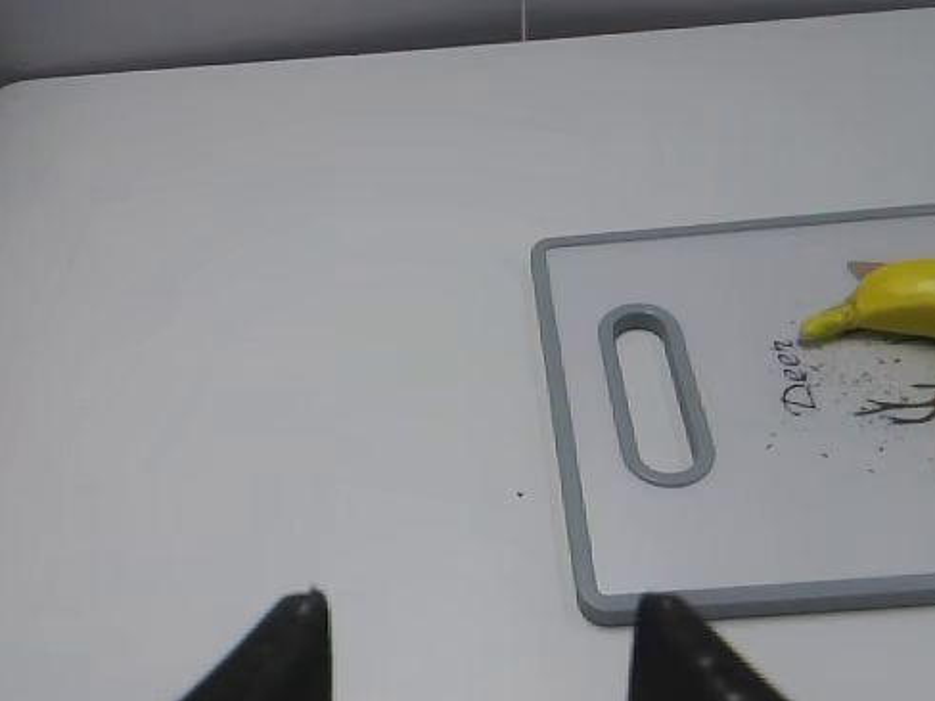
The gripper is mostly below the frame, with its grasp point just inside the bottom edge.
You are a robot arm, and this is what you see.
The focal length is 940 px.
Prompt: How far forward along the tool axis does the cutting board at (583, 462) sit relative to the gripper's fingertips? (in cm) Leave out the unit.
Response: 28.1

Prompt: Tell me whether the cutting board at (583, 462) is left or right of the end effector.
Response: right

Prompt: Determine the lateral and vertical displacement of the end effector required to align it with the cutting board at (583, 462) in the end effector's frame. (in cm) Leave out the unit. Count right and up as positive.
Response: [4.9, -9.3]

